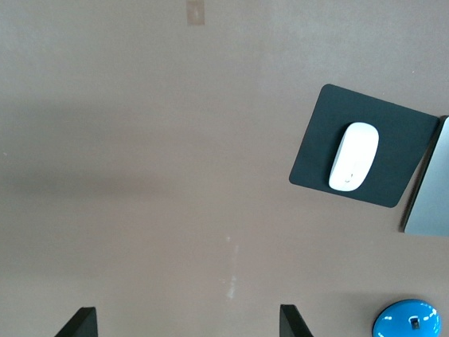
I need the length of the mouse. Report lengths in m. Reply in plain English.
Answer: 0.108 m end to end.
